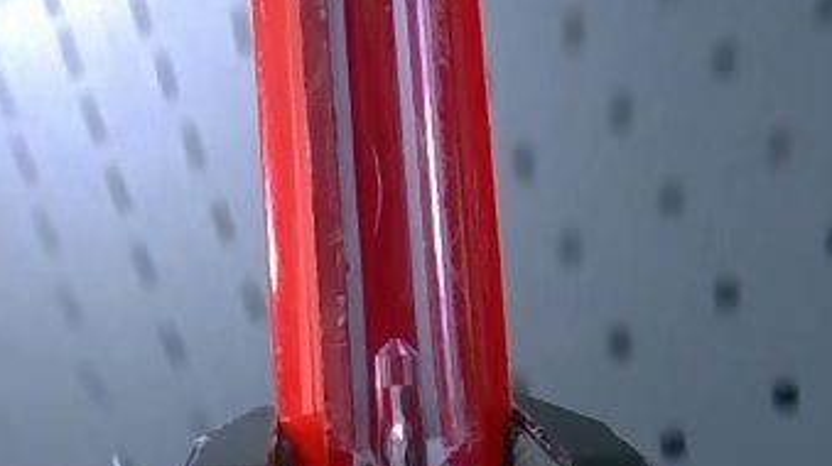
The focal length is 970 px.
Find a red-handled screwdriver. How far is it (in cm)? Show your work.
Pixel: (384, 236)
Edge pixels: (277, 386), (507, 370)
Size in the image = √((507 − 277)² + (386 − 370)²) = 231 px
Real size ≈ 2.3 cm
Depth = focal length × real size / size in the image = 970 × 2.3 / 231 = 9.7 cm
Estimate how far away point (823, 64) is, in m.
0.182
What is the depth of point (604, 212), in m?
0.193
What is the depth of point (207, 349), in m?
0.223
